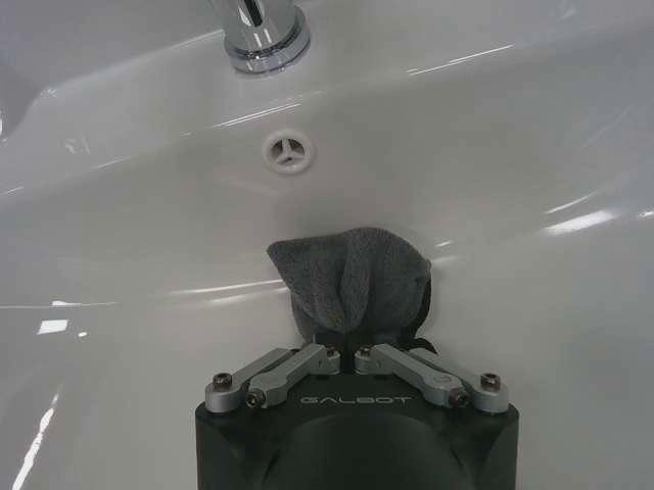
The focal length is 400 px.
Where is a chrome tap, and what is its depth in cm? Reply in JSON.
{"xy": [255, 31], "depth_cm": 20.7}
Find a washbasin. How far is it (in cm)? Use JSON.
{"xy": [123, 204], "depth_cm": 23.5}
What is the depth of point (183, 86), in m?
0.236
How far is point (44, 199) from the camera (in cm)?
23.3
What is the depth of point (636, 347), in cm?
20.2
